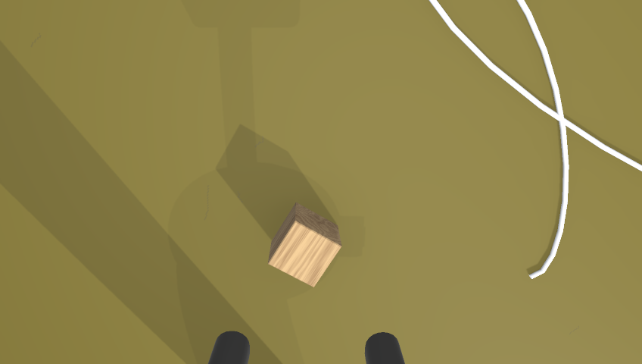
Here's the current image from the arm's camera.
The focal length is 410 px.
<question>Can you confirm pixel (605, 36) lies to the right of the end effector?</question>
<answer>yes</answer>
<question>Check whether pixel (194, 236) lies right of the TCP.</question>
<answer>no</answer>
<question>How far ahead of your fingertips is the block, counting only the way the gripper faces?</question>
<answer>7.7 centimetres more.</answer>
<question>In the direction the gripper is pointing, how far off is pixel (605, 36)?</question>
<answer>11.1 centimetres from the fingertips.</answer>
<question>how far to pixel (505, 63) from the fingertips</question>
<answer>19.3 centimetres from the fingertips.</answer>
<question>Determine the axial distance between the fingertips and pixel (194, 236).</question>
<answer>Roughly 10.7 centimetres ahead of the tips.</answer>
